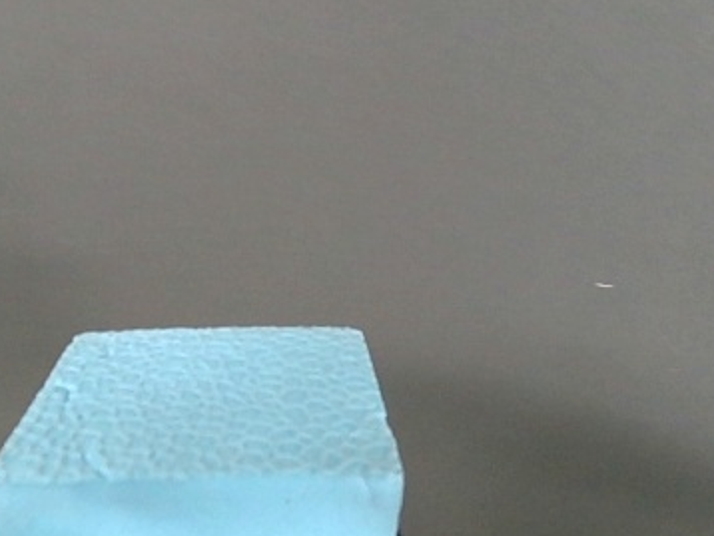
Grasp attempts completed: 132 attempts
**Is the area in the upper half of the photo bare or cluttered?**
The area in the upper half of the photo is bare.

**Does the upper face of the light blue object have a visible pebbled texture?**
Yes, the upper face of the light blue object has a visible pebbled texture.

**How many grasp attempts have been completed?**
A total of 132 grasp attempts have been completed.

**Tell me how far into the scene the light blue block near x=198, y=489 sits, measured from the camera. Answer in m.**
0.106 meters

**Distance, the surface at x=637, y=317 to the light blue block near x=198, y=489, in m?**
0.331 meters

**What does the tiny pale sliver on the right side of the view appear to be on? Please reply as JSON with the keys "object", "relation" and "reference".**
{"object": "tiny pale sliver", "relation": "on", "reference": "plain grey surface"}

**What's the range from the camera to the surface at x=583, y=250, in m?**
0.389 meters

